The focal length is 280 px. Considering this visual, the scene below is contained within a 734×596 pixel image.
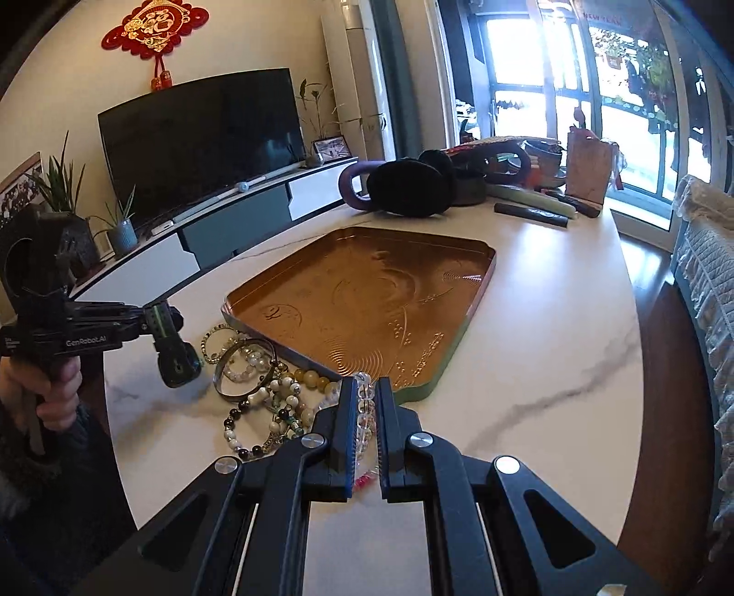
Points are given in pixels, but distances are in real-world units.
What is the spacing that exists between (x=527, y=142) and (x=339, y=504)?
2.716ft

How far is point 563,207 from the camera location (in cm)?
43.2

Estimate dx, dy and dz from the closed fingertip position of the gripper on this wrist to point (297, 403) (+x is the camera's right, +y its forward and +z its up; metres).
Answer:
(-0.048, 0.055, -0.026)

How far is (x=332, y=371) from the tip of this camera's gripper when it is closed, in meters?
0.076

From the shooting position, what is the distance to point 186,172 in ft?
3.339

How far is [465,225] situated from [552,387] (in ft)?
1.077

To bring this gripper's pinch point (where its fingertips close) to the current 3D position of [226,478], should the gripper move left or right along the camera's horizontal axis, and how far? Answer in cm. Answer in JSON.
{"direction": "left", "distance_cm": 3.8}

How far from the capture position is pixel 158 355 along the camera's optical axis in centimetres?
18.0

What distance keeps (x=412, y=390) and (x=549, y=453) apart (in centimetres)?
10.4

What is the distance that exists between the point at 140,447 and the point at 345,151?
6.038 ft

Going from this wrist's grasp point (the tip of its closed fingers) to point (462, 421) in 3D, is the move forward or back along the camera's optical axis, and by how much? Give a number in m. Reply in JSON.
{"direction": "forward", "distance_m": 0.039}

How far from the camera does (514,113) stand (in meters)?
2.418

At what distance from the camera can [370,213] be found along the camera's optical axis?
1.772 feet

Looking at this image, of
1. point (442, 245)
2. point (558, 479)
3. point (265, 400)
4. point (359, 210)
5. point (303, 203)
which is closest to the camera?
point (558, 479)

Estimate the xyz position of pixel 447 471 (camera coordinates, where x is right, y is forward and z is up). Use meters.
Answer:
(0.021, 0.063, -0.041)

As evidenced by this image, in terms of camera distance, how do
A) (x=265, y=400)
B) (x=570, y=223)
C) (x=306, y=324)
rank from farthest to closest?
(x=570, y=223) → (x=306, y=324) → (x=265, y=400)

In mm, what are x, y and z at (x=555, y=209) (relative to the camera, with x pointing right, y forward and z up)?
(382, 445, 206)

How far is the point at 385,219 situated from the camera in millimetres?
496

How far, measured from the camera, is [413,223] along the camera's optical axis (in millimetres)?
462

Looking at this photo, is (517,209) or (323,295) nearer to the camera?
(323,295)

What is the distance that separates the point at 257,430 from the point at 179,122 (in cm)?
144.2

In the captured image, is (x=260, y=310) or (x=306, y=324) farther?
(x=260, y=310)

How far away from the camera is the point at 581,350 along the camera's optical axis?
192mm

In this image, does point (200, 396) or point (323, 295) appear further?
point (323, 295)

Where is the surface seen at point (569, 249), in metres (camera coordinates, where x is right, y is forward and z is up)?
(0.305, 0.333, 0.093)

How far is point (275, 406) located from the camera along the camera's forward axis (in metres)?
0.193

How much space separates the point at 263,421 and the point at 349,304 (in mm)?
149
